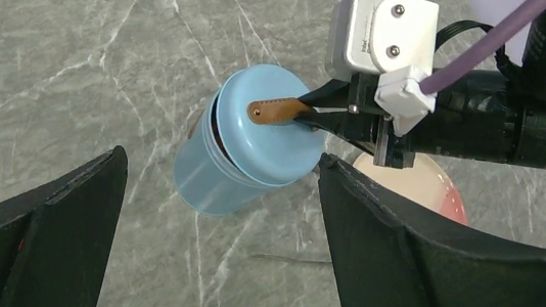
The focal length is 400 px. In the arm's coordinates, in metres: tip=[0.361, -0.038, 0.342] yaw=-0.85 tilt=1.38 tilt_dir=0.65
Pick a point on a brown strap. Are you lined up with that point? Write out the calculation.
Brown strap: at (278, 110)
Where the gripper would land if lowered straight down: (130, 266)
Gap right in the picture: about 0.087 m
Gap up in the picture: about 0.105 m
Picture right, in the arm's axes = (cos(yaw), sin(yaw)) = (cos(-0.85), sin(-0.85)) = (0.660, -0.751)
Picture up, in the arm's axes = (-sin(yaw), cos(yaw)) = (0.751, 0.660)
Move = gap right * picture right + gap up * picture up = 0.087 * (0.660, -0.751) + 0.105 * (0.751, 0.660) = (0.136, 0.004) m
New position = tip + move = (0.361, -0.038) + (0.136, 0.004) = (0.497, -0.034) m
Length of the move = sqrt(0.136^2 + 0.004^2) = 0.136 m
Lined up (within 0.02 m)? 0.136 >= 0.02, so no
